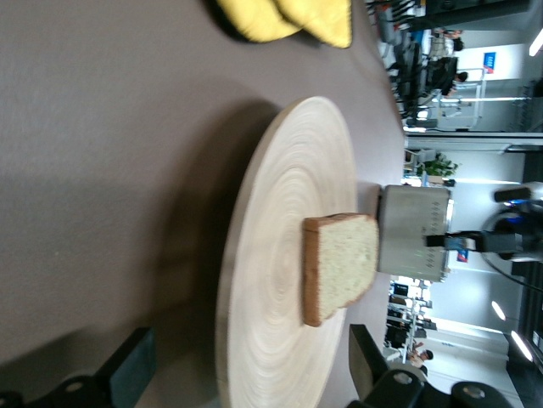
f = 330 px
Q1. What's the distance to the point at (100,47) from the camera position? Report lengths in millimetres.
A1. The camera is 137 millimetres from the point at (100,47).

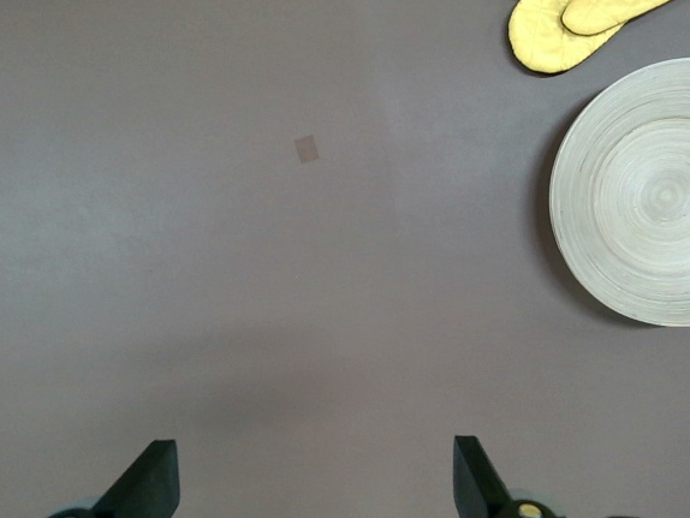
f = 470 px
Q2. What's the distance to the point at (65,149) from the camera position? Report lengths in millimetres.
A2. The camera is 586 millimetres from the point at (65,149).

